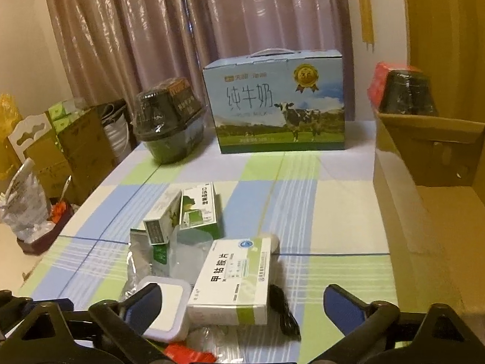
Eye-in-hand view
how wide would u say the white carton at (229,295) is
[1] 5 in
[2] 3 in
[2]

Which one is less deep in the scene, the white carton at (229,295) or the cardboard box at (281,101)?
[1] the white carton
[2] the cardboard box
[1]

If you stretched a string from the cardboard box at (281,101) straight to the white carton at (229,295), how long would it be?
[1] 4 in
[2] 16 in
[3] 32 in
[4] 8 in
[2]

